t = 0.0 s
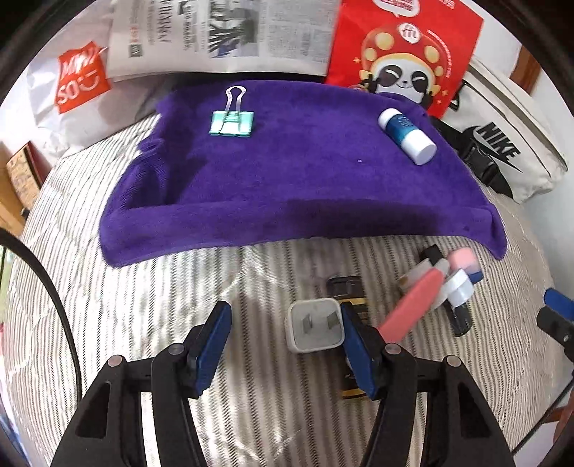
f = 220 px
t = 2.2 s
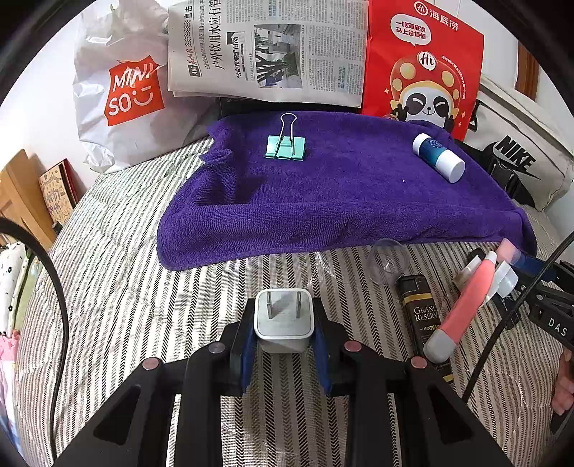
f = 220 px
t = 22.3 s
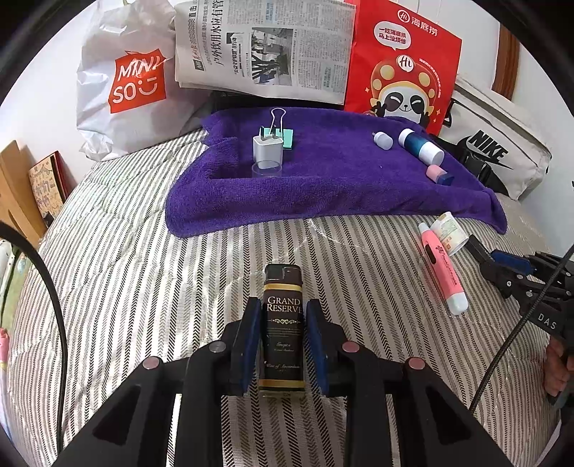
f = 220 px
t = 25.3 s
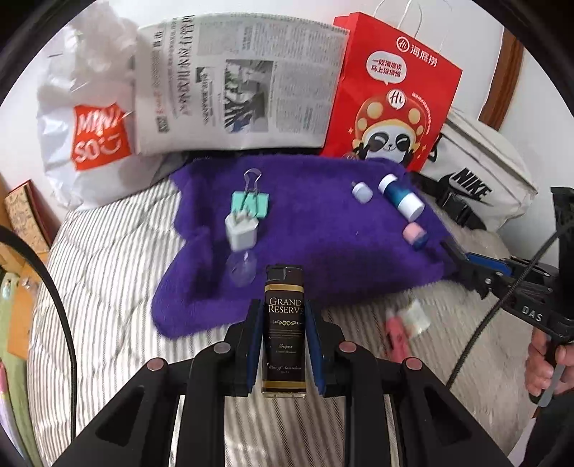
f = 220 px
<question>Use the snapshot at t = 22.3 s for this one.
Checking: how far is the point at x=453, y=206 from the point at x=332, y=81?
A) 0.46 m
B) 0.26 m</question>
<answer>B) 0.26 m</answer>
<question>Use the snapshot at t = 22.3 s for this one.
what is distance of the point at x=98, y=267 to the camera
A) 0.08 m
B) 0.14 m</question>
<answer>B) 0.14 m</answer>
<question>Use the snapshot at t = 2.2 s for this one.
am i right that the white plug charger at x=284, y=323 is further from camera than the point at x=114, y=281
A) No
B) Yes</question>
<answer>A) No</answer>
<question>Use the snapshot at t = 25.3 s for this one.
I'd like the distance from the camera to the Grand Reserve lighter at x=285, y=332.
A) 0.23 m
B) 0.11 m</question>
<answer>B) 0.11 m</answer>
